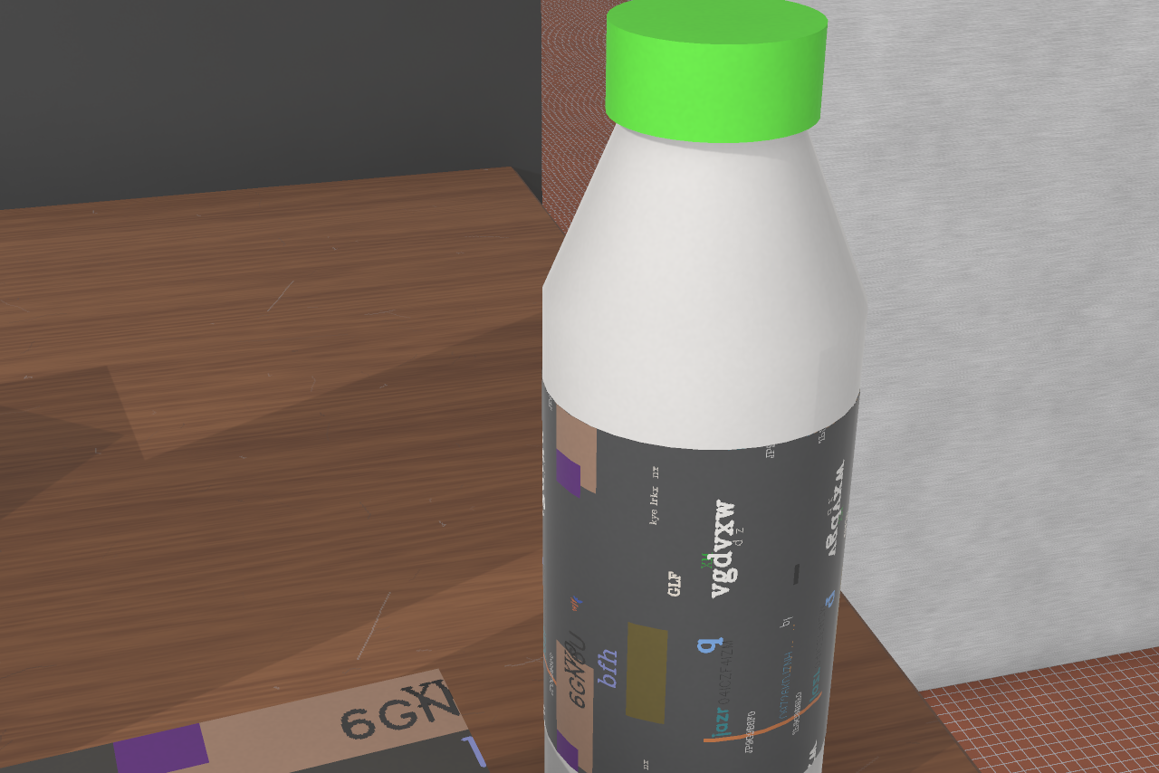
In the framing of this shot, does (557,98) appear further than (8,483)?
Yes

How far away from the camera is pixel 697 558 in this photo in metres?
0.217

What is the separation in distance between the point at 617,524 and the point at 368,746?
50 millimetres

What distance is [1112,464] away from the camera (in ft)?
4.641

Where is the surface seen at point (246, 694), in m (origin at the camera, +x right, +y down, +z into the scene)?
(-0.063, 0.058, 0.287)

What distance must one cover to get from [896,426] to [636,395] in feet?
3.768

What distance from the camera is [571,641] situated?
0.773 ft

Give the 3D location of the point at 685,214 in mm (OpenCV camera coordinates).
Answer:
(14, -23, 202)

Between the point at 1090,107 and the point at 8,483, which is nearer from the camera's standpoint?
the point at 8,483

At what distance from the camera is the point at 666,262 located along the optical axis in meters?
0.203

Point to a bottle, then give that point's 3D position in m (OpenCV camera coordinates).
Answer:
[699,405], at (0.016, 0.003, 0.206)

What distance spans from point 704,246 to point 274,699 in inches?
5.34

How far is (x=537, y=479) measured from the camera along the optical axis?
359 millimetres

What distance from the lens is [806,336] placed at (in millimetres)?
206

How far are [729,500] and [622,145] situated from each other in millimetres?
52

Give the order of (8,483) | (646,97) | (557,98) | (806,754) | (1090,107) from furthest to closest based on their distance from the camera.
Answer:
(557,98)
(1090,107)
(8,483)
(806,754)
(646,97)

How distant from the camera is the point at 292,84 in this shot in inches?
20.84

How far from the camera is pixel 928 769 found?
0.269 meters
